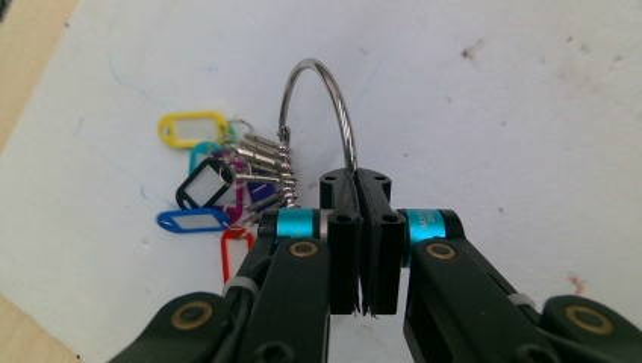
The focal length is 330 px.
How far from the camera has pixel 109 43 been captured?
0.732 feet

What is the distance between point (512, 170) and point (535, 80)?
50 mm

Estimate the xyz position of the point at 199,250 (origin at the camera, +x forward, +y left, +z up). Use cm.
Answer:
(21.0, 7.8, -4.4)

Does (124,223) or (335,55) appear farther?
(124,223)

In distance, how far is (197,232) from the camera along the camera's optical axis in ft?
0.683

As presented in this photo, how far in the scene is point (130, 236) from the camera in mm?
219

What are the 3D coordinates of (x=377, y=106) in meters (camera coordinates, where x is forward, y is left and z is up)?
(0.191, -0.033, 0.044)

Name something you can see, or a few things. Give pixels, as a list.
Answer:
- metal key ring (318, 114)

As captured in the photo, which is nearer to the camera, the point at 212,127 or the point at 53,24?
the point at 212,127

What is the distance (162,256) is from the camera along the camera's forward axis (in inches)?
8.46

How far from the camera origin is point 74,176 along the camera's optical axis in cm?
22.7

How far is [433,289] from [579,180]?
0.160 metres

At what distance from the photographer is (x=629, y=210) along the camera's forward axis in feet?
0.551

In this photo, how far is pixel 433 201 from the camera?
0.185m

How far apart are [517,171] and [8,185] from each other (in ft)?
1.115

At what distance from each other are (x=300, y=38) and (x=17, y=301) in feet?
0.893

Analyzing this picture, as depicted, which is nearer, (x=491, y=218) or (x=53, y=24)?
(x=491, y=218)

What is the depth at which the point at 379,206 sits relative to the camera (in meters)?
0.089
